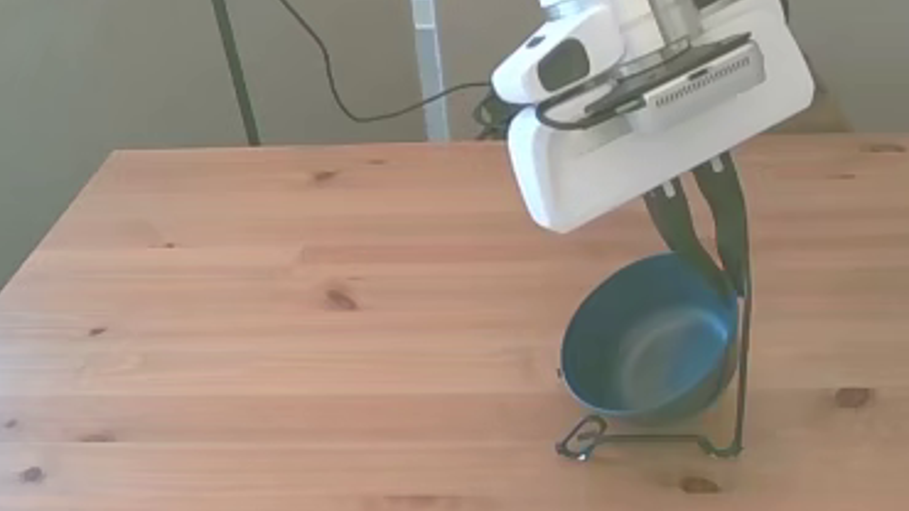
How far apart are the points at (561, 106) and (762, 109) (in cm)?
13.8
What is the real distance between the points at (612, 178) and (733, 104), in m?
0.09
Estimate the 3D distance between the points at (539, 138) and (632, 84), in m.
0.07
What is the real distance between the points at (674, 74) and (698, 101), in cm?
2.3
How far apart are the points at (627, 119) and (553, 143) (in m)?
0.05
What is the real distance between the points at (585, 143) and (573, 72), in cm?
4.7
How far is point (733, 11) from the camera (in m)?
0.59
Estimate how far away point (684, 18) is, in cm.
56.0
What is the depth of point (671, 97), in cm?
58.9
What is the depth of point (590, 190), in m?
0.58
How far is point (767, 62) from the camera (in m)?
0.60
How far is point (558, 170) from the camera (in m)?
0.57
